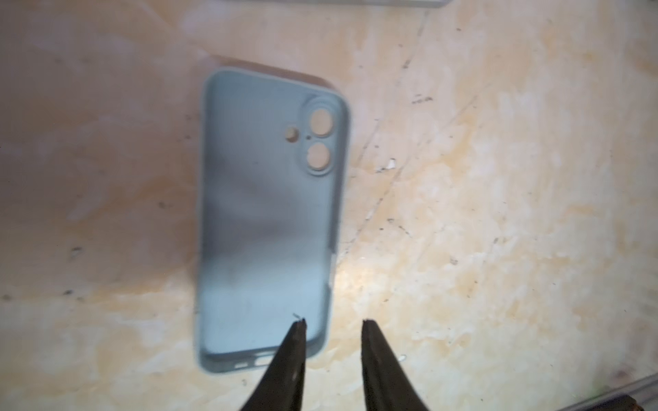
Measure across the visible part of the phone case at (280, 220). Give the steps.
Physical size ≈ 7.8 cm
Edge pixels: (200, 218), (339, 223)
Size in the image = √((339 - 200)² + (223 - 218)²) = 139 px
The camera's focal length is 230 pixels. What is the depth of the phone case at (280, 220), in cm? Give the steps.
Distance = focal length · physical size / size in the image = 230 · 7.8 / 139 = 12.9 cm
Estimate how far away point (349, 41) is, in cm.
13.1
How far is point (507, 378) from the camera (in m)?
0.236
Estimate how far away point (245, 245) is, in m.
0.129
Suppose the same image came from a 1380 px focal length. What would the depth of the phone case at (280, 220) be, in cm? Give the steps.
Distance = focal length · physical size / size in the image = 1380 · 7.8 / 139 = 77.4 cm
